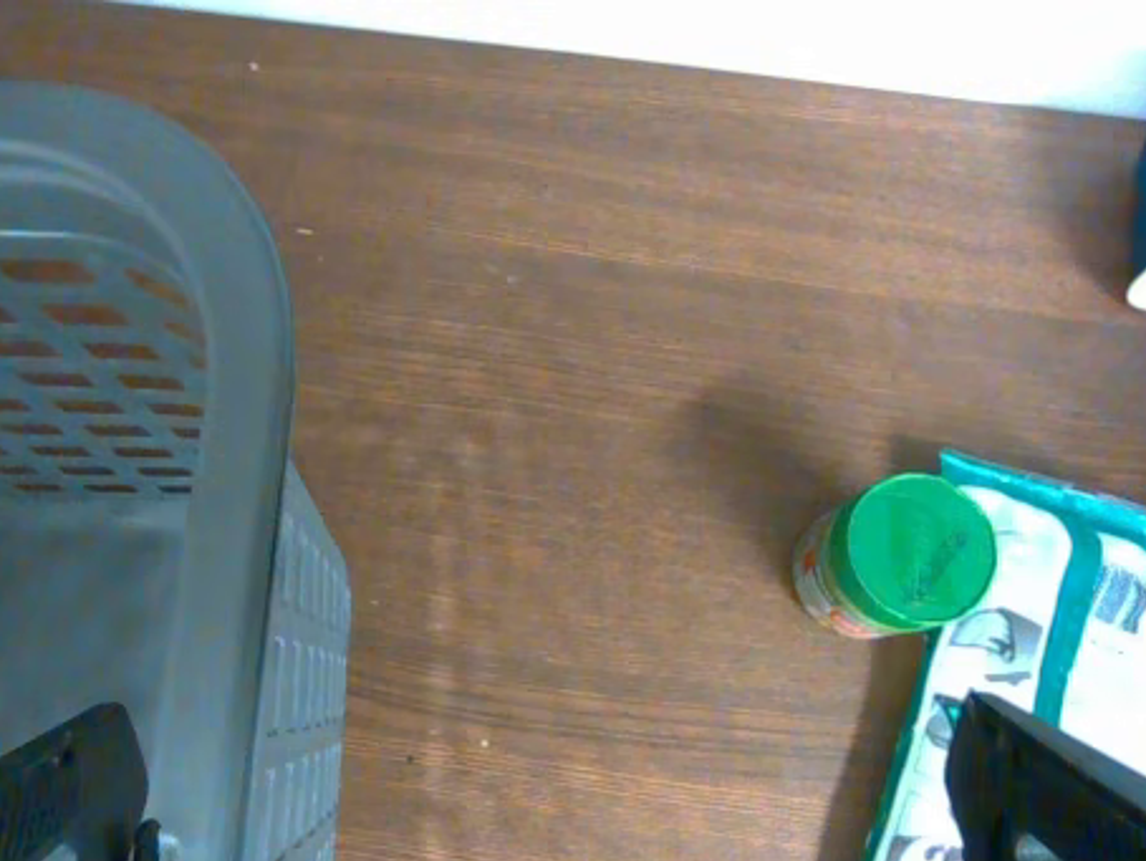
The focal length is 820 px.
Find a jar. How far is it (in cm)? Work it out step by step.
Position in the image: (892, 554)
Edge pixels: (862, 495), (928, 628)
Apparent size = √((928 - 862)² + (628 - 495)²) = 148 px
True size ≈ 6.3 cm
Depth = focal length × true size / apparent size = 820 × 6.3 / 148 = 34.9 cm
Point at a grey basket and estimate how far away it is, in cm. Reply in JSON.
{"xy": [39, 546], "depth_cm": 41.4}
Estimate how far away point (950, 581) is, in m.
0.353
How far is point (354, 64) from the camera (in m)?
0.528
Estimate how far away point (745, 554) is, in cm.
43.7
